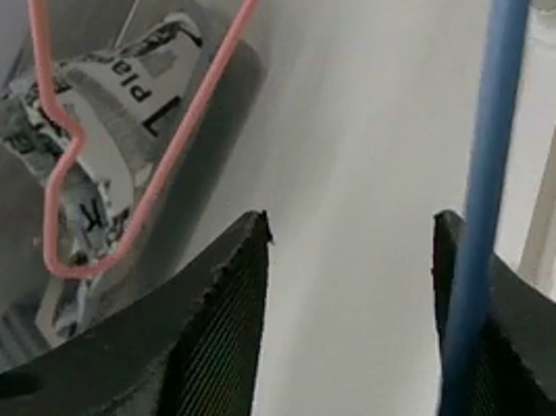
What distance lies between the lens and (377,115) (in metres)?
0.607

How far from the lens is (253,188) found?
70.6cm

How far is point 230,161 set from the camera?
0.736m

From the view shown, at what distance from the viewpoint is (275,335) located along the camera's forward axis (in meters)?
0.667

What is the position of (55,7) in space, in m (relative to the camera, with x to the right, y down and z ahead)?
(-0.230, -0.210, 0.855)

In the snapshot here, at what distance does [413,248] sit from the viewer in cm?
56.9

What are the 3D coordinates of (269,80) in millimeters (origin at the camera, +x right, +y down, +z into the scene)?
(-6, -111, 705)

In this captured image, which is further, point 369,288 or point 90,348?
point 369,288

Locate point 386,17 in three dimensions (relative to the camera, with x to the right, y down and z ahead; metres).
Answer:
(0.083, -0.146, 0.609)

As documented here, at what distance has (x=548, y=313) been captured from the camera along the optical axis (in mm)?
97

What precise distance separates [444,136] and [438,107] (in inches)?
0.89

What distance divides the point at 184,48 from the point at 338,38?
14.2 centimetres

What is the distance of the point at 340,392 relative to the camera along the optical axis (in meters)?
0.608

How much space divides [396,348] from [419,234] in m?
0.080

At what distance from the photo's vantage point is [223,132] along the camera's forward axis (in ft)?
2.450

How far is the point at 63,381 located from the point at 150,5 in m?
0.823

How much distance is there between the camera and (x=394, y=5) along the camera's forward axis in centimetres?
60.4

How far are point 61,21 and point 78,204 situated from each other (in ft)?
0.807

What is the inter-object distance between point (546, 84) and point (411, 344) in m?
0.200
